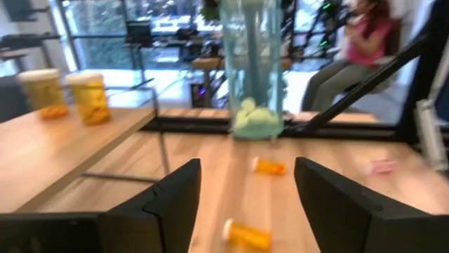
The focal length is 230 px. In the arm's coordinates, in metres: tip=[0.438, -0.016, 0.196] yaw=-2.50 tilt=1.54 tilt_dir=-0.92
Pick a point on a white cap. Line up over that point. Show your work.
White cap: pixel (39, 74)
Spot straight below the gripper: below the image
Gap right in the image: about -0.270 m
Gap up in the image: about 0.218 m
Image right, in the arm's axes = (cos(yaw), sin(yaw)) = (cos(-2.50), sin(-2.50)) = (-0.801, -0.598)
Image up, in the arm's axes = (-sin(yaw), cos(yaw)) = (0.598, -0.801)
Move = gap right * image right + gap up * image up = -0.270 * (-0.801, -0.598) + 0.218 * (0.598, -0.801) = (0.347, -0.013) m
Goal = tip + move = (0.438, -0.016) + (0.347, -0.013) = (0.785, -0.029) m
Distance to move = sqrt(0.347^2 + (-0.013)^2) = 0.347 m
Lined up before the move (within 0.02 m)? 0.347 >= 0.02, so no
